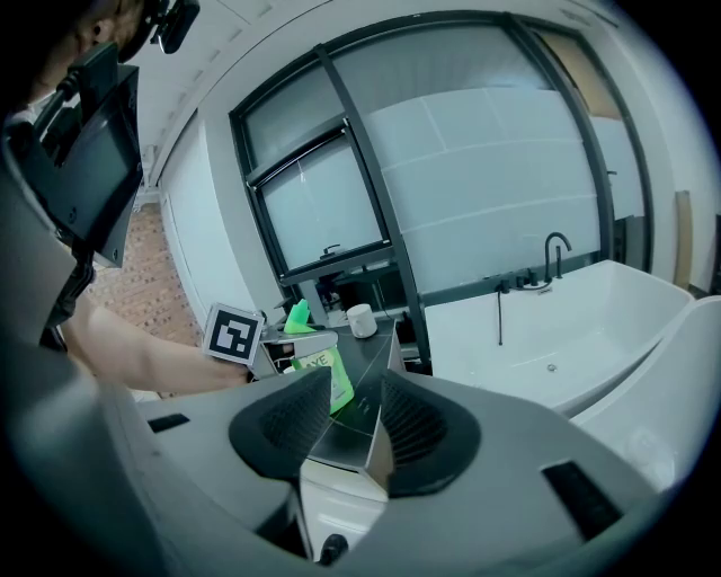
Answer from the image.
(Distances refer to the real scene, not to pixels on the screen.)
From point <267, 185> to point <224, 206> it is 36.1 cm.
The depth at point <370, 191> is 90.5 cm.
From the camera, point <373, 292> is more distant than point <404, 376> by 117.3 cm.
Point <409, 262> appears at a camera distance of 99.6 cm.
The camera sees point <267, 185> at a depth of 108.8 cm.
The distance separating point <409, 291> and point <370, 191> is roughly 63.6 cm.
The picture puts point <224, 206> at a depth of 90.3 cm.
